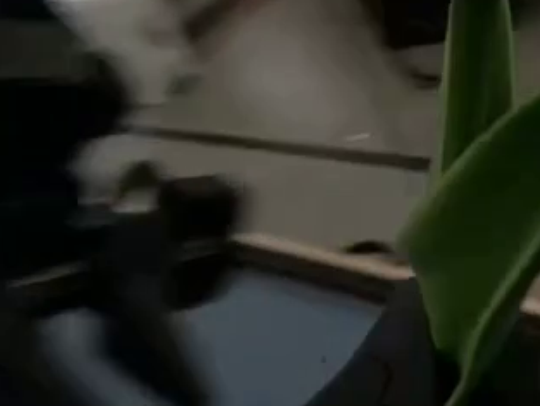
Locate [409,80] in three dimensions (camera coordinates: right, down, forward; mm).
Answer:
(596, -525, 2342)

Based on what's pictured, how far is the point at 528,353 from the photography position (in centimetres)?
6.8

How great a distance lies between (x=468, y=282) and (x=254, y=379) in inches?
16.12

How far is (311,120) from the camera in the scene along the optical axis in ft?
7.93

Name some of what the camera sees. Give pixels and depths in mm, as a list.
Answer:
- broad leaf [520,204]: 72 mm

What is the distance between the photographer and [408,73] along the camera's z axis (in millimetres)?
2367

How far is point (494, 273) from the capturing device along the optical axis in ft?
0.24

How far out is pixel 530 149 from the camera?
2.84 inches

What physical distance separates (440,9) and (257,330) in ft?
7.15

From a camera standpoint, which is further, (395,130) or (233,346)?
(395,130)

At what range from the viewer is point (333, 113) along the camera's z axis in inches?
93.64

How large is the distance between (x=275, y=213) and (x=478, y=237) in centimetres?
197.3

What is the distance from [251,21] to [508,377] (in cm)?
362.1

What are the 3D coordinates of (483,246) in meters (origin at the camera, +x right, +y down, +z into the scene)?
(0.030, 0.006, 0.076)

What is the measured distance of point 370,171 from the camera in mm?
1997

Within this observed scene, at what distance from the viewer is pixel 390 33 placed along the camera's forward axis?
2.44 m

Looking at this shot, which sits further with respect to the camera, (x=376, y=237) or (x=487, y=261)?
(x=376, y=237)
